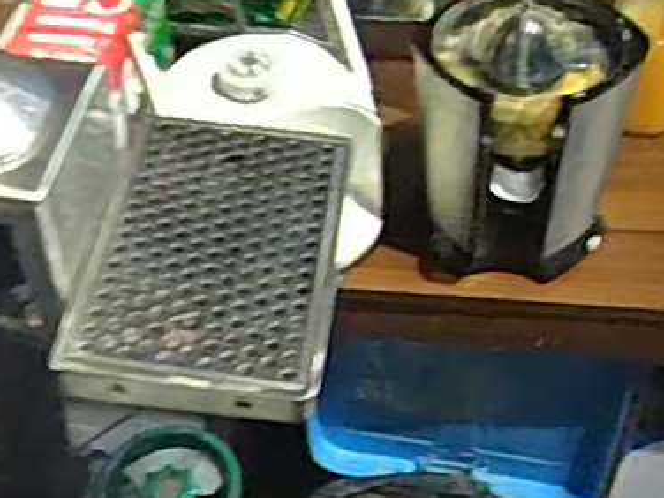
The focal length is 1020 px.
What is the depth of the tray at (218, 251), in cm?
66.8
